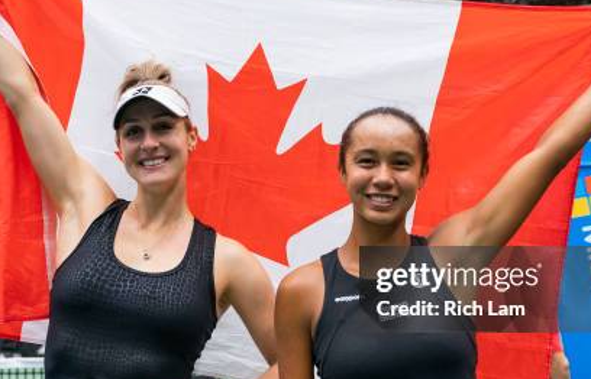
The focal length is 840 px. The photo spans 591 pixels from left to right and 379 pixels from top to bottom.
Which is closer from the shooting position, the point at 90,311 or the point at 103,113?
the point at 90,311

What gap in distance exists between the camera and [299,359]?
224cm

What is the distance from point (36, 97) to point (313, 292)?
133 centimetres

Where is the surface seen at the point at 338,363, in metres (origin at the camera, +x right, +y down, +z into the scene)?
(0.11, 0.44, 2.10)

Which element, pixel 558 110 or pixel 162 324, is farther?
pixel 558 110

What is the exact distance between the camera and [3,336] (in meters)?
3.19

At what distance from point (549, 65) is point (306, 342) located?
1.83 m

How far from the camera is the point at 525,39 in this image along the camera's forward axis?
352cm

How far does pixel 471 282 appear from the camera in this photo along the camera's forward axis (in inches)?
87.2

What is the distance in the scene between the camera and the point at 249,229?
352 cm

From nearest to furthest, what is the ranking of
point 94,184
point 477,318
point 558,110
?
point 477,318, point 94,184, point 558,110

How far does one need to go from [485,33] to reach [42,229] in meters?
2.00

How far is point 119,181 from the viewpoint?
3.48 meters

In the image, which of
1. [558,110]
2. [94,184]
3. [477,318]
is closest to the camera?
[477,318]

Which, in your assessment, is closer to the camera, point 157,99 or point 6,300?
point 157,99

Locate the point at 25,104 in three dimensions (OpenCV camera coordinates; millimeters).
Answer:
(-938, -294, 2887)

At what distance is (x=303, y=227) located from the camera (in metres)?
3.53

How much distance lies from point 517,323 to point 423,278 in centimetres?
62

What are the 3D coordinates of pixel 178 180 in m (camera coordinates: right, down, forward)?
(-0.35, -0.03, 2.50)

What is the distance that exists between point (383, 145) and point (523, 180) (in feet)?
1.43

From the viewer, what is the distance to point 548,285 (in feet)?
8.52

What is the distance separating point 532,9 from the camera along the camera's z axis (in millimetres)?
3591

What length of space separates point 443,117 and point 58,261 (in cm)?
176
